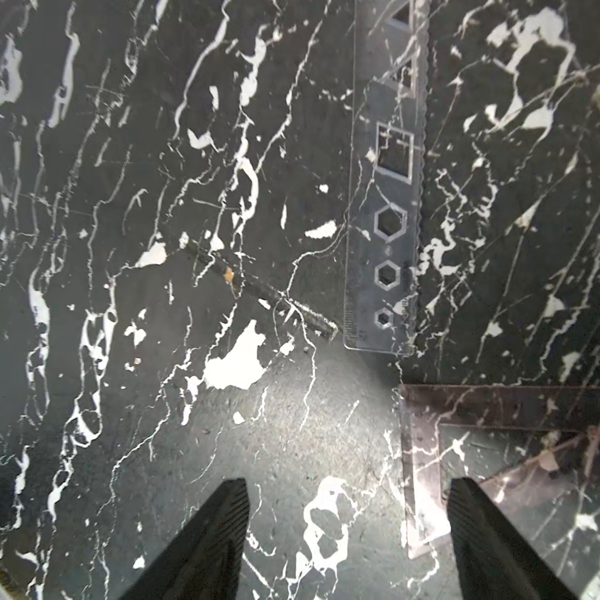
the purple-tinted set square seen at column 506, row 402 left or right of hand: right
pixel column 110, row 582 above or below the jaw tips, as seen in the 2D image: below
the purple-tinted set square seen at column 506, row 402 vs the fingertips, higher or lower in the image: higher
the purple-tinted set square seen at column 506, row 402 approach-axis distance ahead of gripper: 3.8cm
